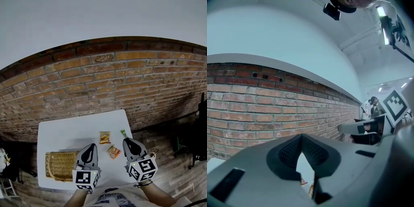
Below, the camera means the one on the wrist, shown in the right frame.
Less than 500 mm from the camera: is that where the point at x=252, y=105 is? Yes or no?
yes
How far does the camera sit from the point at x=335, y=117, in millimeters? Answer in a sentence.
Measured from the camera, the point at x=335, y=117 is 864 mm away.
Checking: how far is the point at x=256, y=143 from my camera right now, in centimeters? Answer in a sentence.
The camera is separated from the point at x=256, y=143 by 25.7 cm.
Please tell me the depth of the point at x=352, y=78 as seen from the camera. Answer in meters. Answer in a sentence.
The distance between the lens and the point at x=352, y=78 is 1.310 m.
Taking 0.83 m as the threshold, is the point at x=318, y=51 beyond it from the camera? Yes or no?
no
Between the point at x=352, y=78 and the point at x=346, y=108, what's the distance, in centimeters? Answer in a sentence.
Going straight from the point at x=352, y=78 to the point at x=346, y=108 covers 76.3 cm.
